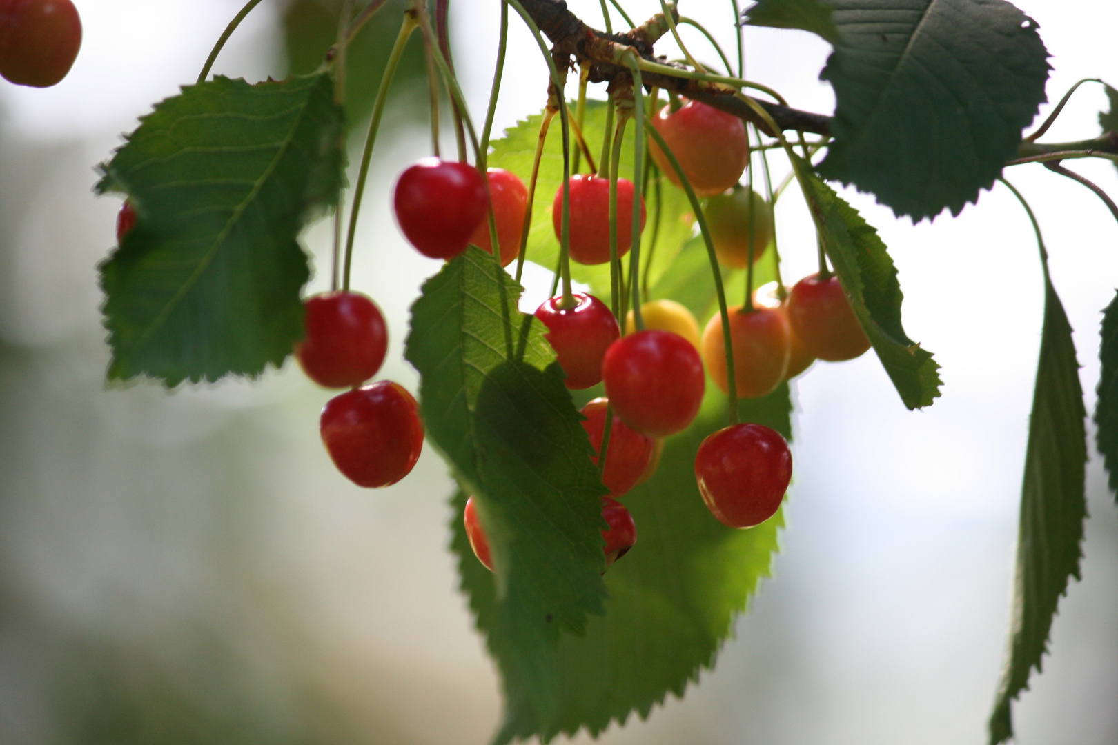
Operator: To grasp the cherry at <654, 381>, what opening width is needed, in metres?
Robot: 0.020 metres
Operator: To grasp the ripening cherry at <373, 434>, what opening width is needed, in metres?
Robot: 0.020 metres
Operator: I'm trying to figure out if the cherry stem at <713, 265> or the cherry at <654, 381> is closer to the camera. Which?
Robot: The cherry
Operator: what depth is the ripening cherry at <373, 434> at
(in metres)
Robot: 0.201 metres
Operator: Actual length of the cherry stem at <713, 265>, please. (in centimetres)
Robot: 6.9 centimetres
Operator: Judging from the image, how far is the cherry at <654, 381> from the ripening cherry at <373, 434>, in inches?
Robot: 2.2 inches
